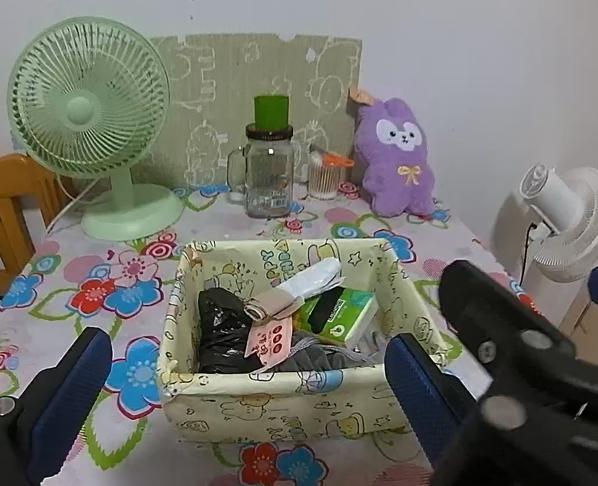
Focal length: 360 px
Query: I'd like the distance from the camera to the green tissue pack at (339, 318). Don't use digits.
Result: twelve inches
Query: What is the distance between the camera and point (208, 281)? Don't use digits.
Result: thirteen inches
Query: So which is further, the fabric bin at (278, 400) or the black bag at (222, 335)?
Result: the black bag
Query: Determine the distance from the white roll at (316, 277) to point (175, 420). Don't use digits.
Result: seven inches
Query: Need the farther of the white roll at (316, 277) and the purple plush at (398, 159) from the camera.
Result: the purple plush
Query: how far away is point (168, 400) from the camera in this shot
Don't use digits.
Result: eight inches
Query: What is the distance between the camera and point (197, 277)? Don't use digits.
Result: thirteen inches
